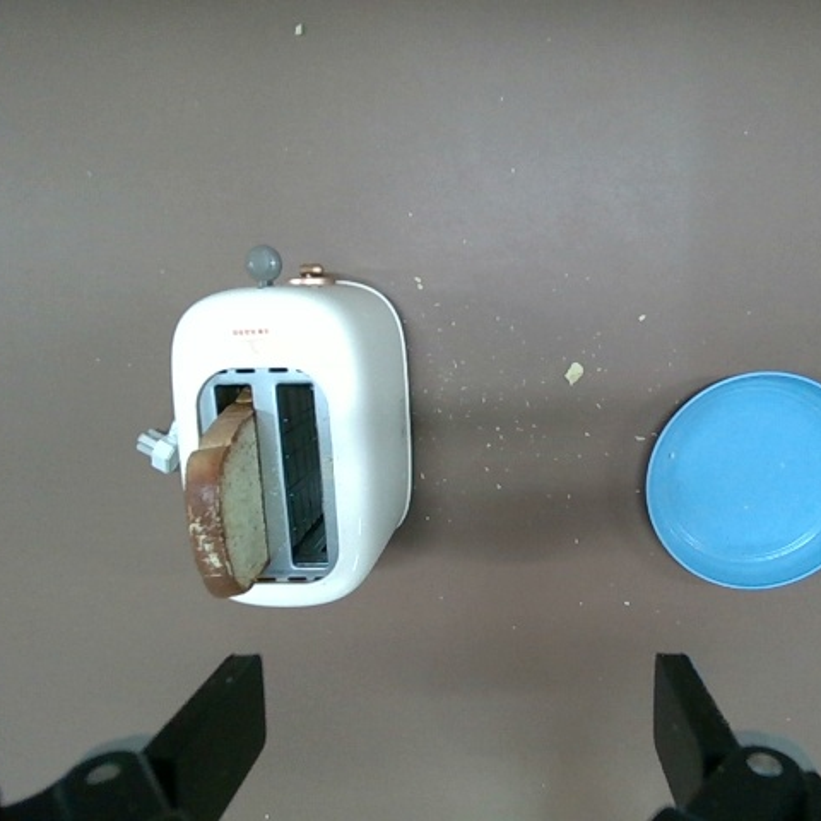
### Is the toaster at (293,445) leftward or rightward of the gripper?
Left

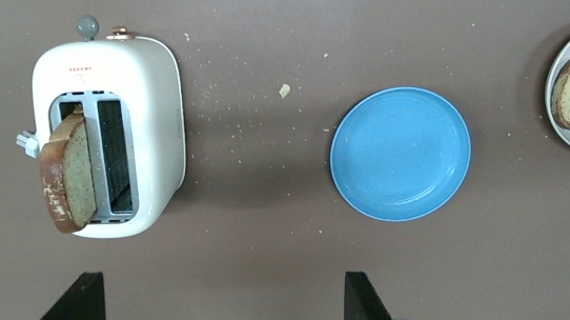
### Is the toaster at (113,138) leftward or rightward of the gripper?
Left

